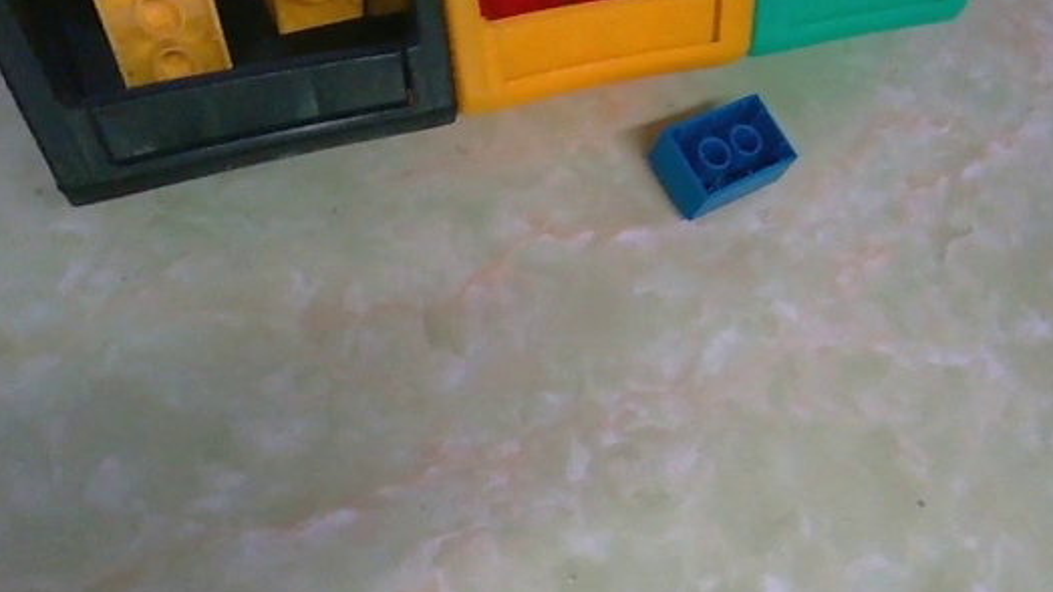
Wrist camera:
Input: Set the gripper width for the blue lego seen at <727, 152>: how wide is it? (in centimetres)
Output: 3.6 cm
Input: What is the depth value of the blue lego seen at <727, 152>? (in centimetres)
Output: 30.5 cm
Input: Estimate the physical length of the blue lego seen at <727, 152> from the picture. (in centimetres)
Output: 5.2 cm
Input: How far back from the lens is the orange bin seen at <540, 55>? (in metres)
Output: 0.272 m
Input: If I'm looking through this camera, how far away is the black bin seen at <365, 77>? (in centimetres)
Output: 24.9 cm
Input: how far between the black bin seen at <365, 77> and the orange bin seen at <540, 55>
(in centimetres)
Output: 6.0 cm
